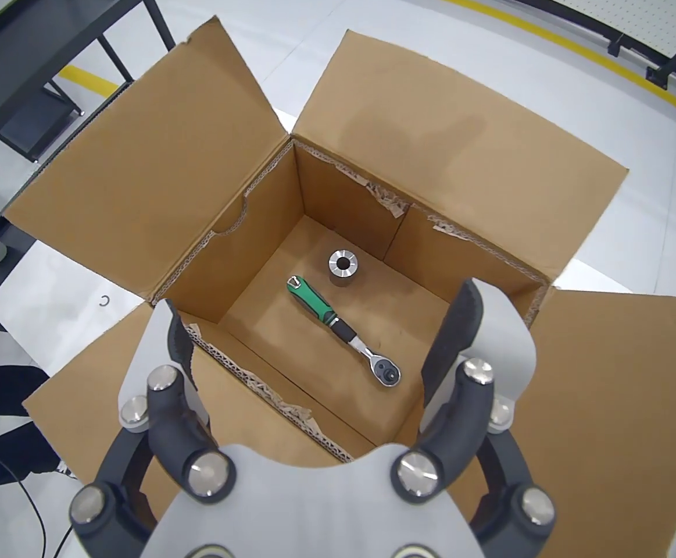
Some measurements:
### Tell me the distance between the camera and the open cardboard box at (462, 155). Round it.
27 cm

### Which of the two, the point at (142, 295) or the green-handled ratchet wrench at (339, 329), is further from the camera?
The green-handled ratchet wrench at (339, 329)

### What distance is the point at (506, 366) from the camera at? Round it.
9 cm

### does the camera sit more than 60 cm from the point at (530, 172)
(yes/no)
No

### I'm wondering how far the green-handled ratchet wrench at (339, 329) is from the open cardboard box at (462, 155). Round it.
25 cm

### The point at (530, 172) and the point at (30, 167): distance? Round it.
181 cm

